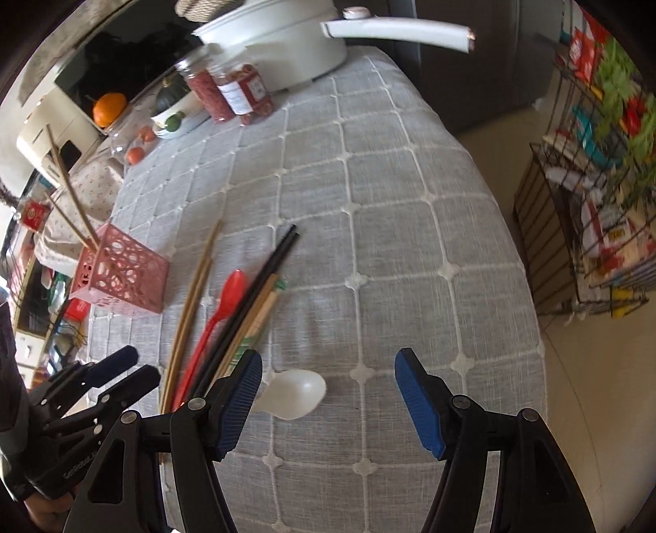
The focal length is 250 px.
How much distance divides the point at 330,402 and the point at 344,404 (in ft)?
0.034

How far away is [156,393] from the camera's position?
0.683 feet

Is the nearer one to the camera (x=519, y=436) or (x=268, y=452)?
(x=519, y=436)

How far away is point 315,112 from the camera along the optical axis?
27.5 cm

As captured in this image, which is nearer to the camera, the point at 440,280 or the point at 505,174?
the point at 440,280

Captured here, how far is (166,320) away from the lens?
233 mm

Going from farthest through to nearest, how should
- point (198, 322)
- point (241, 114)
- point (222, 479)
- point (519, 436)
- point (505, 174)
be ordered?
point (505, 174)
point (241, 114)
point (198, 322)
point (222, 479)
point (519, 436)

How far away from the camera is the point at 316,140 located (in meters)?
0.257

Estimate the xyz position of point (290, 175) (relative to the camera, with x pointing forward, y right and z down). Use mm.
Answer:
(248, -42, -120)

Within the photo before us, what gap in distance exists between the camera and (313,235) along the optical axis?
8.54 inches

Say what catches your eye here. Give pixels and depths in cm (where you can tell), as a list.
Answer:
- white spoon [295, 393]: 16.7 cm
- long handle [403, 31]

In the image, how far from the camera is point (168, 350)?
22.0cm

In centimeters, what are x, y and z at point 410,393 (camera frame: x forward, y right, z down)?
(9.2, 3.2, 4.2)

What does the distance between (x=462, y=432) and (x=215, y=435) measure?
2.91 inches

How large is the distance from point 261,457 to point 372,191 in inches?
9.71

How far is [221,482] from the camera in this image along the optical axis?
0.526 ft

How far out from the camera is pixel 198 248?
9.87 inches

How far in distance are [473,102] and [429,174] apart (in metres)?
0.540
